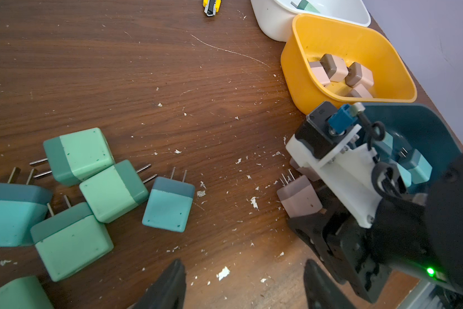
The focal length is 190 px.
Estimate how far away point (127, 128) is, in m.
0.22
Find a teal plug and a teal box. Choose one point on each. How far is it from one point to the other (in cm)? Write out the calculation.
Teal plug: at (21, 294), depth ≈ 13.6 cm
Teal box: at (169, 202), depth ≈ 18.8 cm
Gap across the image ≈ 10.2 cm
Depth gap = 18.8 − 13.6 = 5.2 cm
Straight-line distance = √(gap across the image² + depth gap²) = √(10.2² + 5.2²) = 11.4 cm
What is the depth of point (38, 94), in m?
0.21
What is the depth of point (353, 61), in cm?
41.4
